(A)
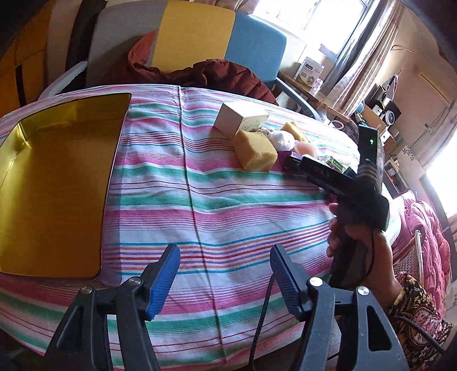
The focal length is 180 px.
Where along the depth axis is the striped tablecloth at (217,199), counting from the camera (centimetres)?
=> 21.7 cm
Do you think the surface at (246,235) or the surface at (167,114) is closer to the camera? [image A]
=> the surface at (246,235)
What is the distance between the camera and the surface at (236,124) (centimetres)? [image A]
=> 27.1 cm
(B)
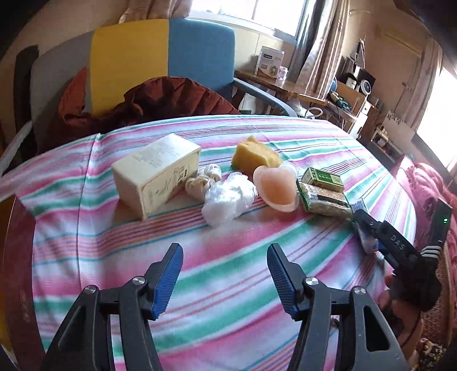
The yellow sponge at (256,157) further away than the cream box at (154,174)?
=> yes
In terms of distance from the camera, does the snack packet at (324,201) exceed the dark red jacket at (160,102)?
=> no
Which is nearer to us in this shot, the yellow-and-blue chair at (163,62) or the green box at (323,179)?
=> the green box
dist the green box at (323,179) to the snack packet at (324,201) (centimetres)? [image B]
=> 4.8 cm
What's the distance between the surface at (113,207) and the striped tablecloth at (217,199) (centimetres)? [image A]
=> 12.2 cm
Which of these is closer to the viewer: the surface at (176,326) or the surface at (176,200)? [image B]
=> the surface at (176,326)
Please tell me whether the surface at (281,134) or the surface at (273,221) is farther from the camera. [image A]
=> the surface at (281,134)
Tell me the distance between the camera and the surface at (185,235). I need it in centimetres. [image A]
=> 17.6 cm
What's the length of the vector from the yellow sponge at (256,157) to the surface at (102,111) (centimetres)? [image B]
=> 77.9 cm
